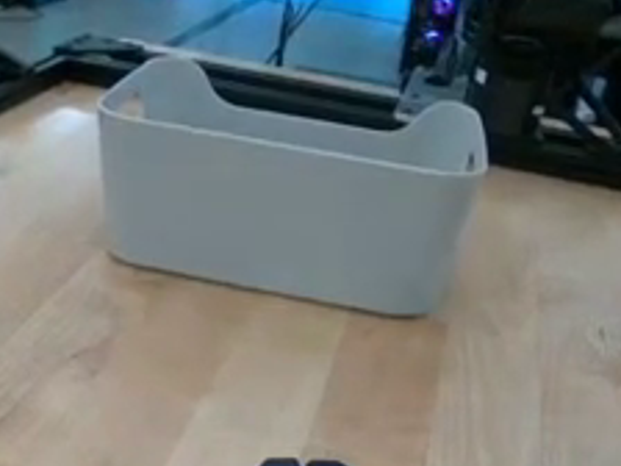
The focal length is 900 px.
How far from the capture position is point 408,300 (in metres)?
0.46

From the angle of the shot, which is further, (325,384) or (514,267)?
(514,267)

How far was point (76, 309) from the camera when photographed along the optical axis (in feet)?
1.39

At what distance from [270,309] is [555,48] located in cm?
37.9

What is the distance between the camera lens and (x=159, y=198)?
0.45 meters

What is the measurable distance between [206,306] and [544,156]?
1.208 feet

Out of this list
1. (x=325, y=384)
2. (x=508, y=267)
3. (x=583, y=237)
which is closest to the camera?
(x=325, y=384)

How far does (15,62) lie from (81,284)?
33.0 cm

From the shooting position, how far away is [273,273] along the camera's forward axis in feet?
1.51

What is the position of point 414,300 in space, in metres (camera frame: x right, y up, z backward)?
(0.051, -0.035, -0.461)

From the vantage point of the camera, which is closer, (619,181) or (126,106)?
(126,106)

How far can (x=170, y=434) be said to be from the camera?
0.35 metres

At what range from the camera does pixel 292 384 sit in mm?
397

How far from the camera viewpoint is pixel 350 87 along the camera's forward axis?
81.7 centimetres

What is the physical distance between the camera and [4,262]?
1.499 feet

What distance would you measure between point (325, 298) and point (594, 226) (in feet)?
0.82

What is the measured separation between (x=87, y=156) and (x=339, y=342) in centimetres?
26.4

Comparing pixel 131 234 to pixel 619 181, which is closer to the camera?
pixel 131 234

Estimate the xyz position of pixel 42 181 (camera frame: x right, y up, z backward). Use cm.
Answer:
(-17.0, 3.2, -56.1)

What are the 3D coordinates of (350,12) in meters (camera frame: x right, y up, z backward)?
(0.175, 1.041, -4.472)

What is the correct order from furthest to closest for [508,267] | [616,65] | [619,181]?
[616,65] → [619,181] → [508,267]

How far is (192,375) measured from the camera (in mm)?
392

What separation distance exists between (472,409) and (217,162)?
166 millimetres
